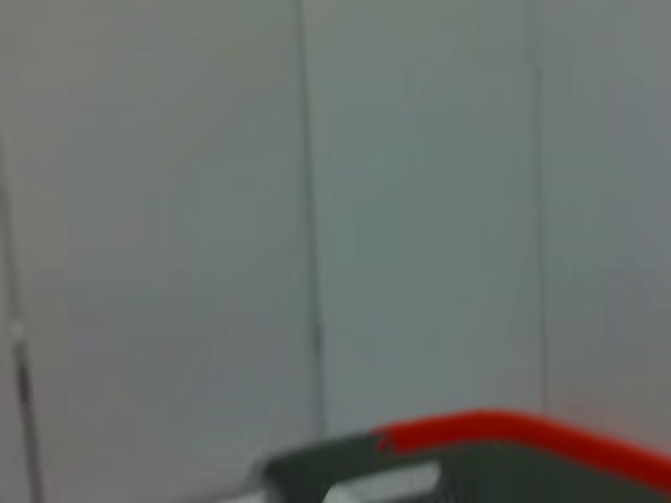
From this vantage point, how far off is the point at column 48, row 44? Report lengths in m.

The depth is 0.706m.

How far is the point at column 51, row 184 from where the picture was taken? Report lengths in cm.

Its depth is about 72.4cm.

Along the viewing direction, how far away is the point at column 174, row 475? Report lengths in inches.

It's about 32.1in away.

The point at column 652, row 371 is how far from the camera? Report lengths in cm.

46.9cm from the camera.

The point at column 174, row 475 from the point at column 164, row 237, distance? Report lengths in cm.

Roughly 30.4cm.

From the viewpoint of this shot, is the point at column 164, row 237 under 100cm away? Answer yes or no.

Yes

